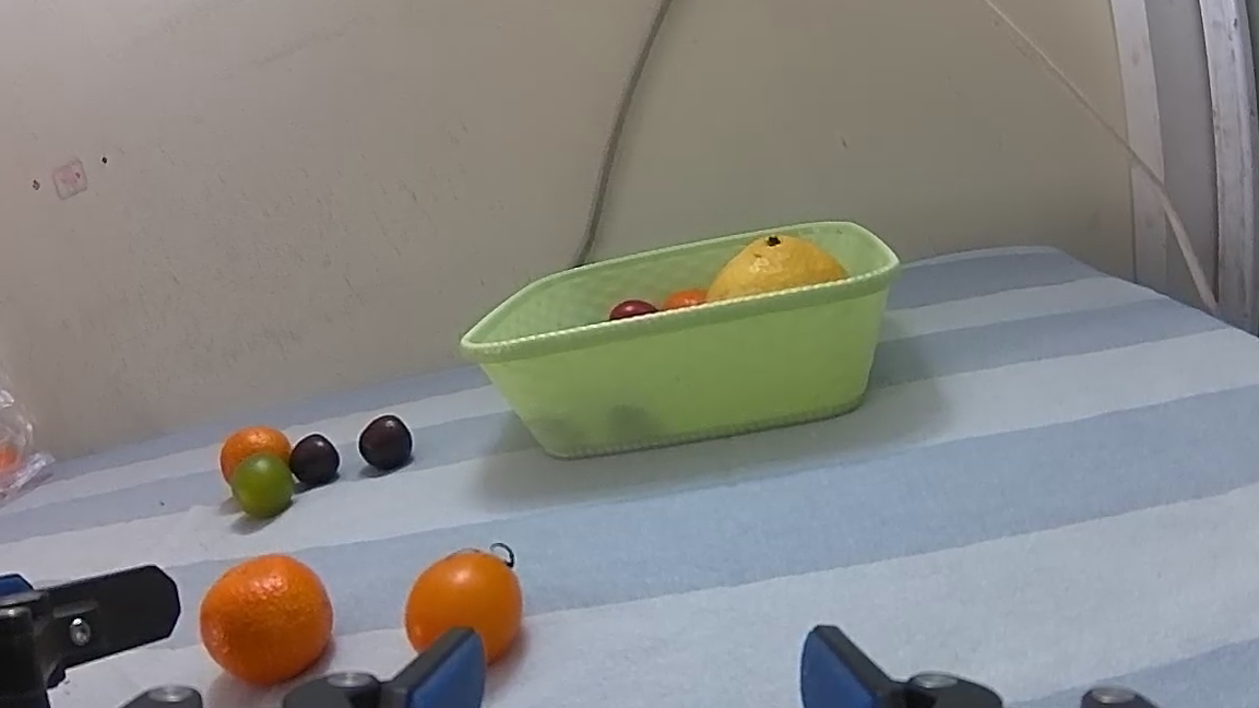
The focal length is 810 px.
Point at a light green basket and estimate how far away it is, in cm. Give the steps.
Pixel: (692, 394)
Opposite edges: (487, 374), (884, 310)
Apparent size = √((884 - 487)² + (374 - 310)²) = 402 px
Actual size ≈ 14.6 cm
Distance from the camera = focal length × actual size / apparent size = 810 × 14.6 / 402 = 29.4 cm
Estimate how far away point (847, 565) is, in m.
0.209
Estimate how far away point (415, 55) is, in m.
0.439
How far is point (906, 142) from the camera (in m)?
0.456
